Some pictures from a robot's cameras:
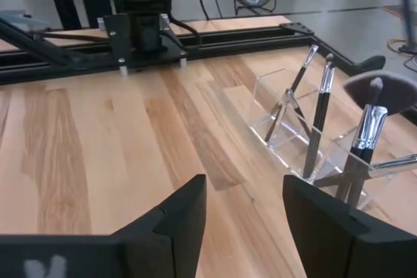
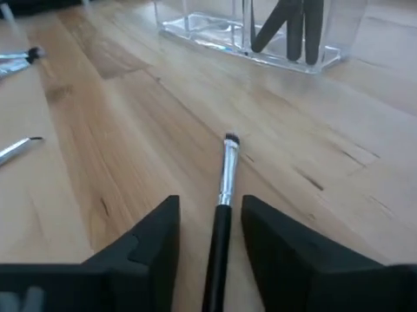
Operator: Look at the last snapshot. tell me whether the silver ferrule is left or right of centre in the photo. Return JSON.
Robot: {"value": "left"}
